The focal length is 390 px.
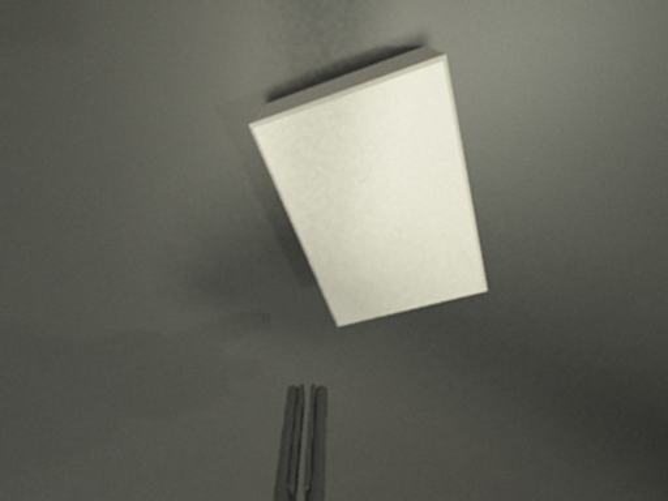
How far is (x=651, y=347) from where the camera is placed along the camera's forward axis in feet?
0.623

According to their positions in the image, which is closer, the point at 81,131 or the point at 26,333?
the point at 81,131

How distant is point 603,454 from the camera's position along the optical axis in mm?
234

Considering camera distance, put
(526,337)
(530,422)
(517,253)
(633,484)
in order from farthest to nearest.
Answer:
(633,484)
(530,422)
(526,337)
(517,253)

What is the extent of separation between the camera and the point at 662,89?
0.131m

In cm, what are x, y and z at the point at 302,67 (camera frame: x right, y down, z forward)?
(-1.1, -6.1, 13.0)

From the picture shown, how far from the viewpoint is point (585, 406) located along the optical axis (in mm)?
213

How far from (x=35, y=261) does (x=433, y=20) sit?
18.6 cm

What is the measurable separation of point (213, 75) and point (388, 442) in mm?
213

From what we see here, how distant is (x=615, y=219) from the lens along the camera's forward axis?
0.511ft

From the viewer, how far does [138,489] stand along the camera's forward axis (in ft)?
0.880

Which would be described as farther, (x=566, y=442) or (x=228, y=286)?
(x=566, y=442)

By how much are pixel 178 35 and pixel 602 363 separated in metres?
0.232

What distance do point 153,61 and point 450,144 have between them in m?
0.100

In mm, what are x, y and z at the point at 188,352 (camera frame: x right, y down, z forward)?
(-74, 52, 200)

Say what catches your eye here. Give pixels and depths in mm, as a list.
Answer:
- block (377,185): 117 mm

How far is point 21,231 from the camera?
0.166m

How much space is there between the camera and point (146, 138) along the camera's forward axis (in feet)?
0.472
